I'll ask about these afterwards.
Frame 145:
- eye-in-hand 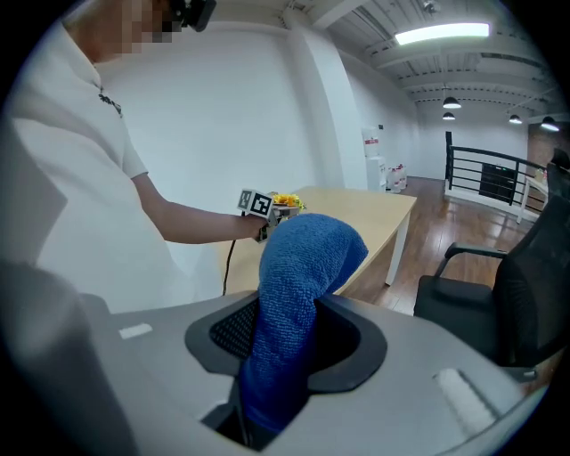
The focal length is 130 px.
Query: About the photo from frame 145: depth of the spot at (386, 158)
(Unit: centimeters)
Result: Roughly 215.8 cm
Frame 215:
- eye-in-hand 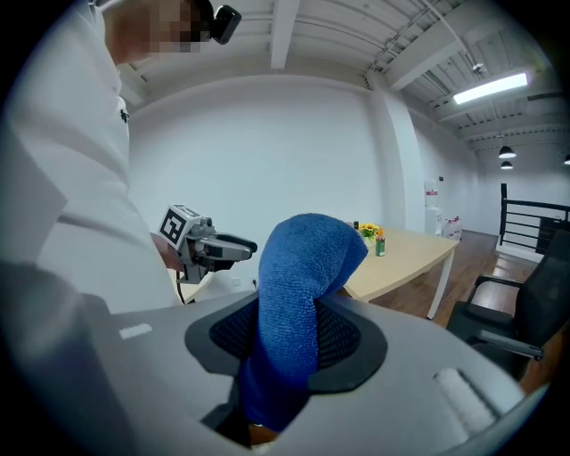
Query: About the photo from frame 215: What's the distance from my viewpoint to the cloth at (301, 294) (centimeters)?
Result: Roughly 8.1 cm
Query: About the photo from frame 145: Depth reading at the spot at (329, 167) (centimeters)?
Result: Roughly 137.3 cm
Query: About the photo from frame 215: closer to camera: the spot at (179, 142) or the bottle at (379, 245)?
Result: The bottle at (379, 245)
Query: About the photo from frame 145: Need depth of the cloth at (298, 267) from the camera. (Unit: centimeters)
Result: Roughly 8.8 cm
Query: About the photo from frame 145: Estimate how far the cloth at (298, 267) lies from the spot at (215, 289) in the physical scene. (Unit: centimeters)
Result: Roughly 140.5 cm
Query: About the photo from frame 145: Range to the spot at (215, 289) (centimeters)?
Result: Roughly 114.9 cm
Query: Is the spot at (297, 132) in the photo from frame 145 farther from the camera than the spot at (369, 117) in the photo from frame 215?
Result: No
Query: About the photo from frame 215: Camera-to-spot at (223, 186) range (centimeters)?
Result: Roughly 123.8 cm
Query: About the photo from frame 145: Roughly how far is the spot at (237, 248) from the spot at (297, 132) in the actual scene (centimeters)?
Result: Roughly 120.0 cm
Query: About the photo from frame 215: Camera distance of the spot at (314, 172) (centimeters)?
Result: Roughly 133.3 cm
